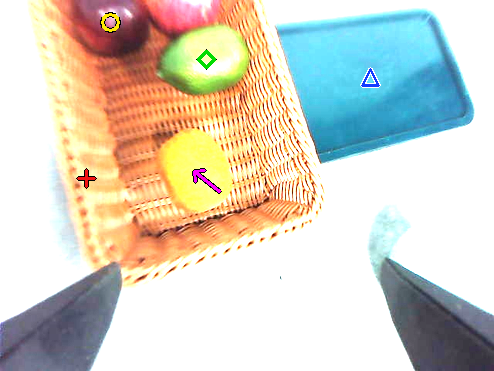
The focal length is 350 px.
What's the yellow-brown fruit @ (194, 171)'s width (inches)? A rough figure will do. 2 inches
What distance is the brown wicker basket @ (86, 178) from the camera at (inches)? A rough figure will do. 10 inches
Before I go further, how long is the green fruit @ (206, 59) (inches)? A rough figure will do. 3 inches
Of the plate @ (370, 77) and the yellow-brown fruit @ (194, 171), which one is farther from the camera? the plate
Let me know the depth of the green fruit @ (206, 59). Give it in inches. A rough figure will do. 12 inches
